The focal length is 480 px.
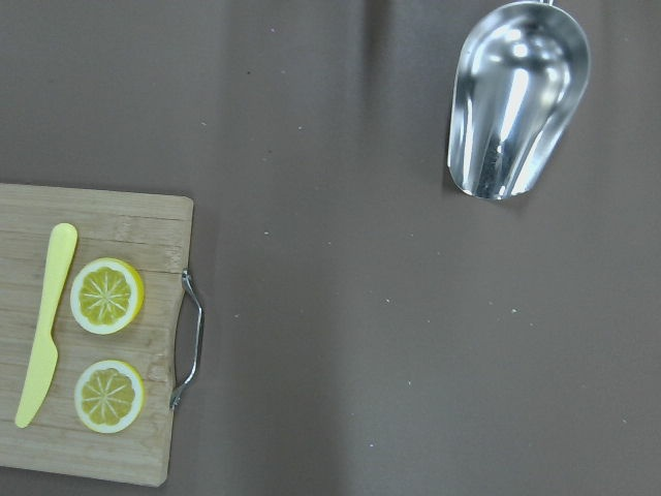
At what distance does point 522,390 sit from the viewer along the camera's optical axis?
1.275ft

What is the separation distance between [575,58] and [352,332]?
27.9 cm

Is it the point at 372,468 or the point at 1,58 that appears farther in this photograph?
the point at 1,58

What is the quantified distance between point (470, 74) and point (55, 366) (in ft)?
1.360

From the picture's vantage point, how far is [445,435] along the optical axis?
391mm

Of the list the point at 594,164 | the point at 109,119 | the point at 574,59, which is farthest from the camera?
the point at 109,119

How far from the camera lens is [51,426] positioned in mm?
397

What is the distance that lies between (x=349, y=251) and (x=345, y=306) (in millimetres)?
47

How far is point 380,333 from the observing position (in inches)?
15.75

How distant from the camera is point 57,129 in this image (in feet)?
1.419

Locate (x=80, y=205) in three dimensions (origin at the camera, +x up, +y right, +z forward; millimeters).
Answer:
(35, -216, 409)

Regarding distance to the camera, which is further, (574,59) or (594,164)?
(594,164)

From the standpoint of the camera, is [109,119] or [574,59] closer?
[574,59]

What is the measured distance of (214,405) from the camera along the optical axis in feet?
1.330

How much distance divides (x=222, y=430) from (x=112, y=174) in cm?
24.4

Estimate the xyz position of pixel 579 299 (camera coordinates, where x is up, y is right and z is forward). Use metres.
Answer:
(-0.043, 0.203, 0.390)

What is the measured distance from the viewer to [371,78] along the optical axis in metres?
0.415

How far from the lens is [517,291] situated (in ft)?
1.294

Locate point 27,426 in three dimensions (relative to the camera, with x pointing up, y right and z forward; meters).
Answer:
(-0.151, -0.255, 0.398)

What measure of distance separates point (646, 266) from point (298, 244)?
28.6 cm

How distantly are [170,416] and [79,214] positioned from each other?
0.619ft

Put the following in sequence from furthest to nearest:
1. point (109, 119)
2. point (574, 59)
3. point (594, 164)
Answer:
point (109, 119) > point (594, 164) > point (574, 59)

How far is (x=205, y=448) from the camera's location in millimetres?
404
